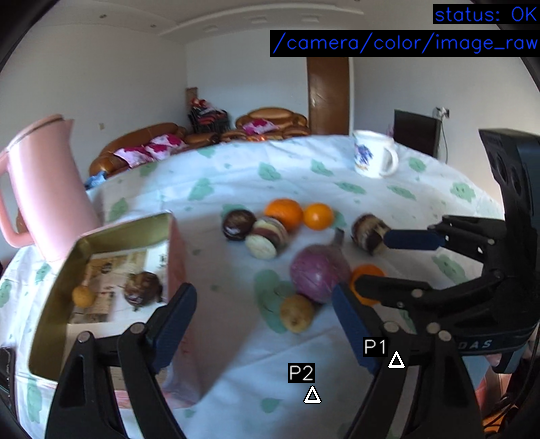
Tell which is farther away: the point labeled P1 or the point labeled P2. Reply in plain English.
The point labeled P2 is the farther one.

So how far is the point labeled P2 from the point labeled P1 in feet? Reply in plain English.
Roughly 0.3 ft in a straight line.

